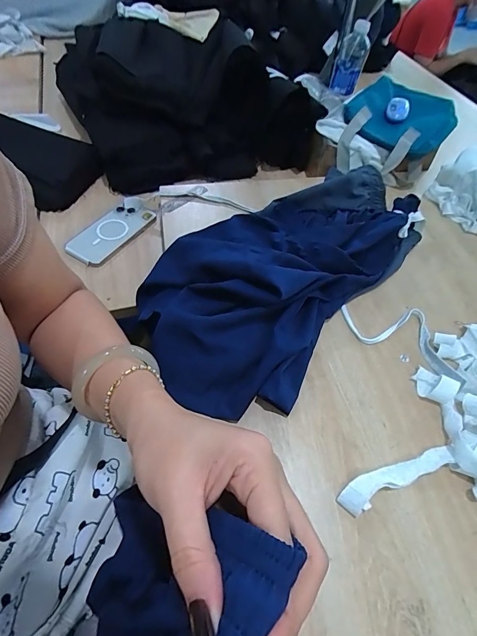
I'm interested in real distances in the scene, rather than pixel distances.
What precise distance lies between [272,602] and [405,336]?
42.4 cm

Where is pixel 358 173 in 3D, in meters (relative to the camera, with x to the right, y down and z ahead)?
(0.200, -0.242, 0.583)

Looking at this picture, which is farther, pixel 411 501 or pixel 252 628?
pixel 411 501

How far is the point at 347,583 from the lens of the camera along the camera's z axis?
0.32m

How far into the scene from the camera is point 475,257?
1.935ft

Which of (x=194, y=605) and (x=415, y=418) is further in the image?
(x=415, y=418)

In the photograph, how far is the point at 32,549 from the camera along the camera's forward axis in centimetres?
29.7

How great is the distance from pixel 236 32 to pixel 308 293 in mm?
630

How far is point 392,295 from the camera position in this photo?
531mm

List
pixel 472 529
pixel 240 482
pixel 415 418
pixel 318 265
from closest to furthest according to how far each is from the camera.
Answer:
pixel 240 482 < pixel 472 529 < pixel 415 418 < pixel 318 265

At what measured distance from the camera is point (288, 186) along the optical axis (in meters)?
0.66

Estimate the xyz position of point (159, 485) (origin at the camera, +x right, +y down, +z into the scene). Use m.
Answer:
(-0.039, 0.082, 0.170)

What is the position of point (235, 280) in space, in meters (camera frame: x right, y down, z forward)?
(-0.003, -0.047, 0.429)

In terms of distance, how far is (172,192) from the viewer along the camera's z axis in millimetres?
638

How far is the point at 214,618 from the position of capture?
0.449ft

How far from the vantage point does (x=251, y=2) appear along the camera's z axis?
90.1cm

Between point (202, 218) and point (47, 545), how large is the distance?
494mm

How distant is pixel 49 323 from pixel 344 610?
372 millimetres

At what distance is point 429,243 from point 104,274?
54.7 cm

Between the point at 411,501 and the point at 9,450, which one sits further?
the point at 411,501

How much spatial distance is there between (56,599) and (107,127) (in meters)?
0.72

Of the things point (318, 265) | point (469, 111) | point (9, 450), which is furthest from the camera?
point (469, 111)

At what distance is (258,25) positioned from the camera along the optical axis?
2.901 feet
